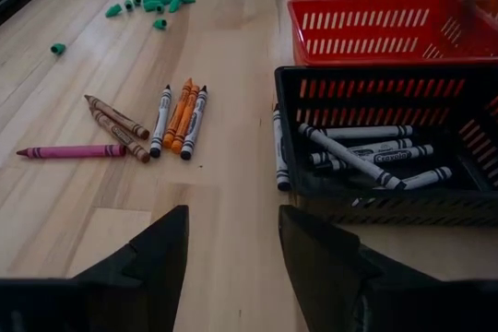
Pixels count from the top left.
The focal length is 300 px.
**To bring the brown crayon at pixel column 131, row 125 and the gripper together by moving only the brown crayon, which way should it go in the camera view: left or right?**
Right.

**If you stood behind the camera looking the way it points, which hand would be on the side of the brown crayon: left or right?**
Left.

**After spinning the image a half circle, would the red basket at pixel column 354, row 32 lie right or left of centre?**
Left.

